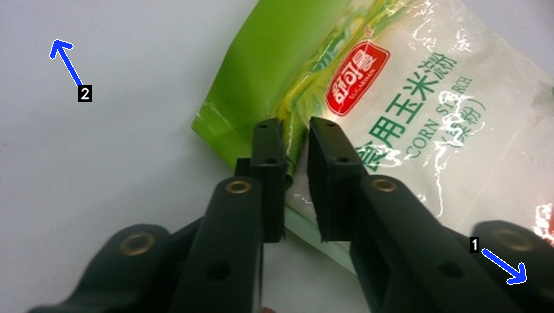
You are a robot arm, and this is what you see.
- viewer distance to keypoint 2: 105 millimetres
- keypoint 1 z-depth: 49 millimetres
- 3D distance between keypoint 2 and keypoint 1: 152 millimetres
